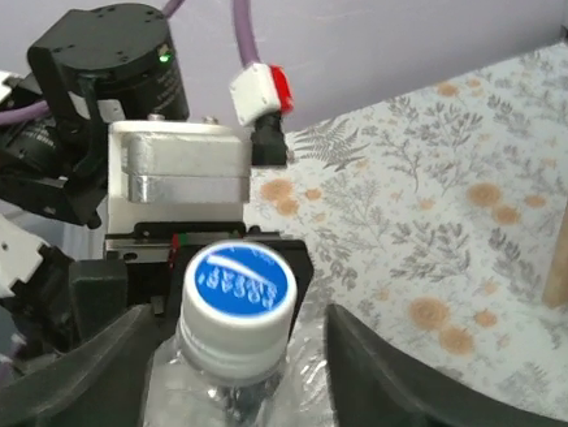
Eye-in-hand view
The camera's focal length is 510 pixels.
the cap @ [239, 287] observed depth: 5 inches
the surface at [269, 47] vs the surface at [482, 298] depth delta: 8 inches
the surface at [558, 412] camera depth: 17 inches
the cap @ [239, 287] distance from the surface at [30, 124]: 9 inches
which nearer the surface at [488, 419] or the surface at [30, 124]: The surface at [488, 419]
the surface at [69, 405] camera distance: 3 inches
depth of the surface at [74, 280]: 7 inches
